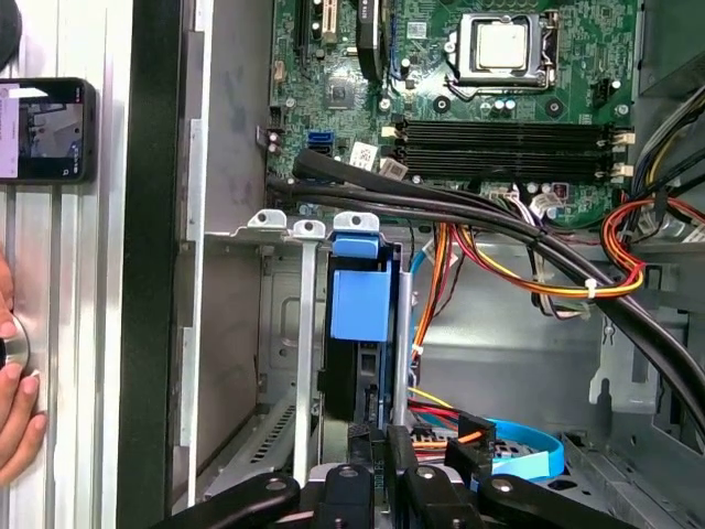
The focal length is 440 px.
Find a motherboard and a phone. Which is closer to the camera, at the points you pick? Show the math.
Motherboard: pixel (480, 96), depth: about 29.8 cm
Phone: pixel (47, 115), depth: about 33.2 cm
Comparison: 29.8 < 33.2
Answer: motherboard
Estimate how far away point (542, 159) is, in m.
0.291
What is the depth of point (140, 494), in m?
0.157
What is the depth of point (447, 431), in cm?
19.6
